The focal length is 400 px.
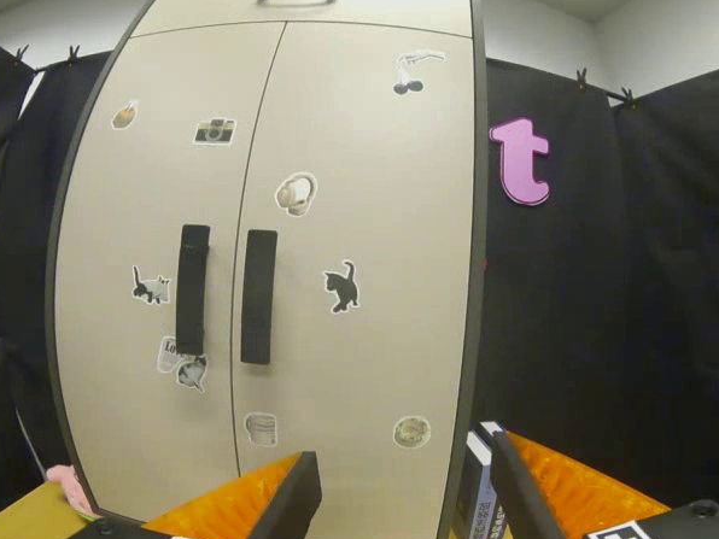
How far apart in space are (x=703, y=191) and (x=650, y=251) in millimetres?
270

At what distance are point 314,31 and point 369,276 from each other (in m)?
0.40

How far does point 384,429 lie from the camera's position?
424 millimetres

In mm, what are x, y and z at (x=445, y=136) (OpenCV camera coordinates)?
(106, -192, 453)

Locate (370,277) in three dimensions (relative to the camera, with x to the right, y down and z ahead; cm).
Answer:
(1.3, 1.1, 43.2)

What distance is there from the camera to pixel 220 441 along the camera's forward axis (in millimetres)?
394

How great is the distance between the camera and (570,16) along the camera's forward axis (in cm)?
143.9

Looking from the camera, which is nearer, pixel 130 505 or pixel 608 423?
pixel 130 505

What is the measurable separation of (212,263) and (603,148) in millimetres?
1157

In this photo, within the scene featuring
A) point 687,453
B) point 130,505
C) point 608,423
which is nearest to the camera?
point 130,505

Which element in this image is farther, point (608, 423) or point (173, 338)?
point (608, 423)

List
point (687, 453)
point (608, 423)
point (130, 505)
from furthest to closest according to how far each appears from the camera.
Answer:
point (608, 423) → point (687, 453) → point (130, 505)

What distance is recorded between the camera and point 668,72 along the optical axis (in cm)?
96.0

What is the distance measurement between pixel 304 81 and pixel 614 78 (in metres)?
1.57

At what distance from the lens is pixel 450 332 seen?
0.44 metres

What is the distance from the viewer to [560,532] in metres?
0.07

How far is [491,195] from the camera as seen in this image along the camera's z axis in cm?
95.4

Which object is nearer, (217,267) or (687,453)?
(217,267)

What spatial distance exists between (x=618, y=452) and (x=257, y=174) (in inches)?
48.44

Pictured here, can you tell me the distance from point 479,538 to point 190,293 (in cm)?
66.7

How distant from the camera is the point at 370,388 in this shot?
0.42 metres

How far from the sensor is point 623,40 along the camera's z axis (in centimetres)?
119.2

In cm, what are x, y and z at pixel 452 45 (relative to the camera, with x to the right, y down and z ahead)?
(12.6, -37.3, 45.8)
